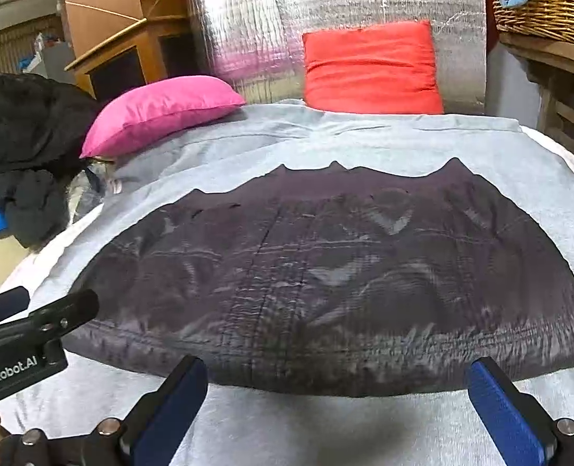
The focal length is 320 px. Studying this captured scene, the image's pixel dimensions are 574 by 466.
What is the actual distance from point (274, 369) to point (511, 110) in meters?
1.12

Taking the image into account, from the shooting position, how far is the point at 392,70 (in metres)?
0.72

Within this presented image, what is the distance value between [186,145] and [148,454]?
0.68 meters

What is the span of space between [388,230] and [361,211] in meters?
0.05

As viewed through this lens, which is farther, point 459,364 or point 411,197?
point 411,197

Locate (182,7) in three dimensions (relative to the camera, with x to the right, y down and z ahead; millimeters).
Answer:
(-359, -720, 800)

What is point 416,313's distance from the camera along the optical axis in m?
0.20

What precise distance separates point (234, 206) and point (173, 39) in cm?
80.2

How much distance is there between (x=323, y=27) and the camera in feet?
2.47

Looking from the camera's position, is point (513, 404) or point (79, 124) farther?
point (79, 124)

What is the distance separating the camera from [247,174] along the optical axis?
1.945 ft

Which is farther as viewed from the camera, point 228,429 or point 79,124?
point 79,124

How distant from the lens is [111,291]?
1.043 feet

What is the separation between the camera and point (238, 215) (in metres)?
0.38

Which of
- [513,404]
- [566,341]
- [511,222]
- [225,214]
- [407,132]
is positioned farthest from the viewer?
[407,132]

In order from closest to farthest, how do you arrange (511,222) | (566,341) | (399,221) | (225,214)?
1. (566,341)
2. (511,222)
3. (399,221)
4. (225,214)

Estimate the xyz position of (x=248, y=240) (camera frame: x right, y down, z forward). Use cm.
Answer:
(-4.0, 0.8, 33.5)

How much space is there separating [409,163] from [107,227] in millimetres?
601

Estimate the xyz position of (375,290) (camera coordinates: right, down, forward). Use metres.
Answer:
(0.067, 0.044, 0.236)

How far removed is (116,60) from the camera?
80.6cm

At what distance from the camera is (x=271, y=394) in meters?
0.22

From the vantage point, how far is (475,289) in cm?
20.1

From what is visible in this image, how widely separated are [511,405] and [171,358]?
0.801 feet
